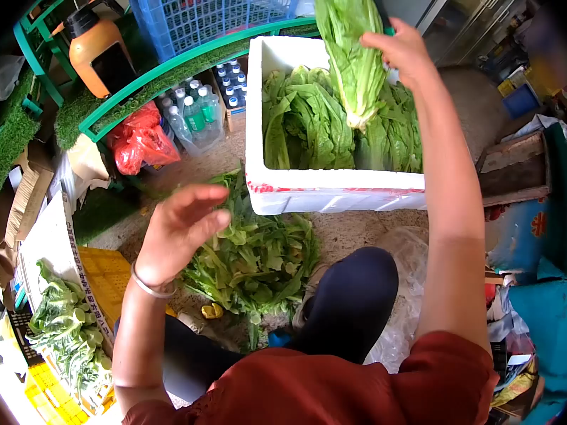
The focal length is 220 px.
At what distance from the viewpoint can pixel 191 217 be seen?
0.842 feet

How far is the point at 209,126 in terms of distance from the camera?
826 millimetres

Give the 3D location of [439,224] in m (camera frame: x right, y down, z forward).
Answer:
(0.200, 0.013, 0.227)

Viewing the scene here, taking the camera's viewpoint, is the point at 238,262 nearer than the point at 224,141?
Yes

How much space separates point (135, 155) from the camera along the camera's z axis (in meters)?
0.547

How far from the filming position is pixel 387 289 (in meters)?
0.352

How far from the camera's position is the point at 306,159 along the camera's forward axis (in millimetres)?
476

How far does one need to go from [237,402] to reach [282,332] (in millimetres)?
532

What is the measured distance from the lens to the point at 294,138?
48.2 cm

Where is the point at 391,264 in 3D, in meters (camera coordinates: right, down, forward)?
(0.199, 0.095, 0.362)

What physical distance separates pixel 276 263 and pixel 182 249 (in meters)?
0.500

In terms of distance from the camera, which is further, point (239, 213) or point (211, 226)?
point (239, 213)

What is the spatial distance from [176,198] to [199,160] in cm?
66.4

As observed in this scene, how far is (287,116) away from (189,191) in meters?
0.338

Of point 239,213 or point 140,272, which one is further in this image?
point 239,213

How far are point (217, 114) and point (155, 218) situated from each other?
65.3cm

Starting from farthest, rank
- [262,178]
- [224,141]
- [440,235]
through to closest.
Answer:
1. [224,141]
2. [262,178]
3. [440,235]

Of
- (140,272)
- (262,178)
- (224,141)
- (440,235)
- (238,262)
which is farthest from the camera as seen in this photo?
(224,141)

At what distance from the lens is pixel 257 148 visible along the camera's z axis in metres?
0.339

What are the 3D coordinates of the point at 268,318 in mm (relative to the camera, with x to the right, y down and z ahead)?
(-54, 372, 703)

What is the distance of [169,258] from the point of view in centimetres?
19.2

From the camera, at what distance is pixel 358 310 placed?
351 mm

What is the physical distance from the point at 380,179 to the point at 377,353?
66.8cm
